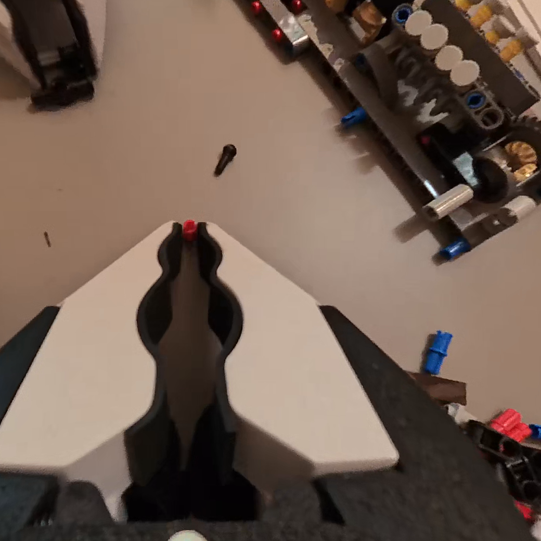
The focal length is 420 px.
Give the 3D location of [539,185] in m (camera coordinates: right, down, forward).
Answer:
(0.101, -0.034, 0.187)

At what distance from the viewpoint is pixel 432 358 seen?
6.33 inches

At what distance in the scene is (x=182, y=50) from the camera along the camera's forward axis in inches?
6.79

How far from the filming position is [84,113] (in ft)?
0.507

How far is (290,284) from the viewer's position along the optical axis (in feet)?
0.343

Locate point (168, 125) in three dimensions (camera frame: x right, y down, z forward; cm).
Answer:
(-4.3, -5.9, 16.3)

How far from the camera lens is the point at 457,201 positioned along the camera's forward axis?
0.544 ft

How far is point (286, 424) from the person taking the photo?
0.071 meters

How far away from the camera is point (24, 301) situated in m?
0.132

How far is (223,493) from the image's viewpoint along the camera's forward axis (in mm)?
134

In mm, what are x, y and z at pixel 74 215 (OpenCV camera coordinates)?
(-74, -21, 144)

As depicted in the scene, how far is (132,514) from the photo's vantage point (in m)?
0.126
